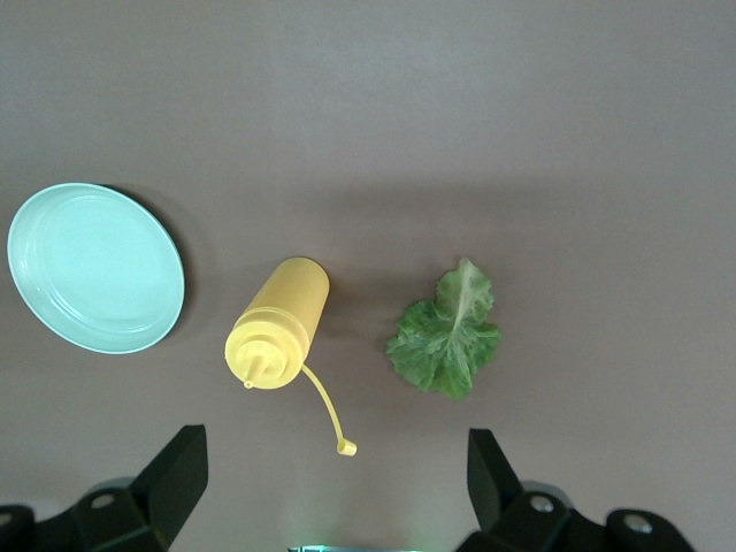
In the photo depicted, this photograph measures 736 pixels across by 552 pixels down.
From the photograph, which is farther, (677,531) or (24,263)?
(24,263)

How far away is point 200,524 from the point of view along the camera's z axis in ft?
2.104

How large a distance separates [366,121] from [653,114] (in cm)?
27.4

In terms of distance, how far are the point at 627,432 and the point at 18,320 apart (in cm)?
76.2

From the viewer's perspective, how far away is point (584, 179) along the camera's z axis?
44.4 centimetres

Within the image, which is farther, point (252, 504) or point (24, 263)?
point (252, 504)

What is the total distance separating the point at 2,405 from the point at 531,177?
72.2 centimetres

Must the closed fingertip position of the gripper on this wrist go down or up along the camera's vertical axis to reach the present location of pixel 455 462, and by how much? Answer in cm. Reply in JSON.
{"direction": "down", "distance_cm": 18.0}

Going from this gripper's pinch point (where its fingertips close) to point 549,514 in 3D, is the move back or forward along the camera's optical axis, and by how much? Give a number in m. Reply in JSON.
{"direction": "back", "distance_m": 0.064}

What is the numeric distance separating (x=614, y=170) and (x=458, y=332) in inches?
8.98

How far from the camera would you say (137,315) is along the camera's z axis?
1.709 ft

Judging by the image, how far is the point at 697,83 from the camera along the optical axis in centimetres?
40.8

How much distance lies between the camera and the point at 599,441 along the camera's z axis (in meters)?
0.548

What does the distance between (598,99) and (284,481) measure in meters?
0.587

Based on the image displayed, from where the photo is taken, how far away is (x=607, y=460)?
1.826 feet

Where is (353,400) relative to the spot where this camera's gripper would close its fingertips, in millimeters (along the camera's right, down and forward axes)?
(-11, 93, 388)

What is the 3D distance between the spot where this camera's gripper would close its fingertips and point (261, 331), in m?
0.193

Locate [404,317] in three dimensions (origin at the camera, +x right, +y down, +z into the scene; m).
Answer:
(0.038, 0.045, 0.505)

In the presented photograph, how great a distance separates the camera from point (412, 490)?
0.594 metres

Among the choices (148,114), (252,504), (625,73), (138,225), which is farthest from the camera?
(252,504)

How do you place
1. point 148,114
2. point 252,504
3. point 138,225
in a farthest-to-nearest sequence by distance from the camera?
point 252,504
point 138,225
point 148,114

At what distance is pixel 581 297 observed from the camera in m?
0.486

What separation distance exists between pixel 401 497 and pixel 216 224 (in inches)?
16.86

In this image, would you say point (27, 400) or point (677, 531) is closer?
point (677, 531)

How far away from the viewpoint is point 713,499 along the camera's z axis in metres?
0.566

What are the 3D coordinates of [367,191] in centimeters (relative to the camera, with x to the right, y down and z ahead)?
(-0.4, -9.0, 46.2)

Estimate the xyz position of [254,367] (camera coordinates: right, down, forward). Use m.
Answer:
(-0.089, 0.069, 0.340)
